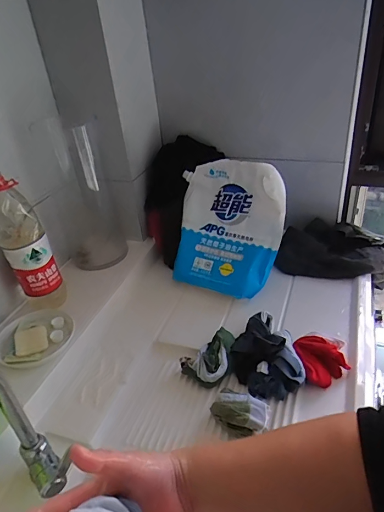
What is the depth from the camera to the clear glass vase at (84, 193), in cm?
96.8
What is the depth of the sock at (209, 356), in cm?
75.8
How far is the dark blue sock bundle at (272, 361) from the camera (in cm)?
75.0
